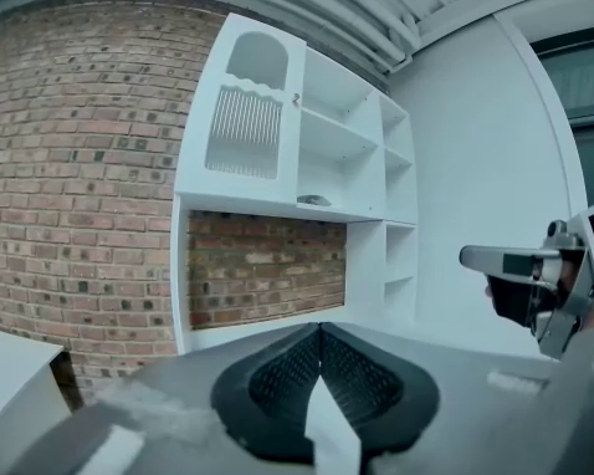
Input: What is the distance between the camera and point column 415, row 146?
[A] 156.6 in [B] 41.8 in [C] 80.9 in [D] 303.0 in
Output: B
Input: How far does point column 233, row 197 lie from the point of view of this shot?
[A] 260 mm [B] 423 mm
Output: B
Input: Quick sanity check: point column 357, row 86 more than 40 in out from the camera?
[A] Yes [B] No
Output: B
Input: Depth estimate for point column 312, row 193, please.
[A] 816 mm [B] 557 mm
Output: A
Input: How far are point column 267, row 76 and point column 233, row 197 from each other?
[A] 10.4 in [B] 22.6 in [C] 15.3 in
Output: C
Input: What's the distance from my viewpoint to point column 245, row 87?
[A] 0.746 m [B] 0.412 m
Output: B
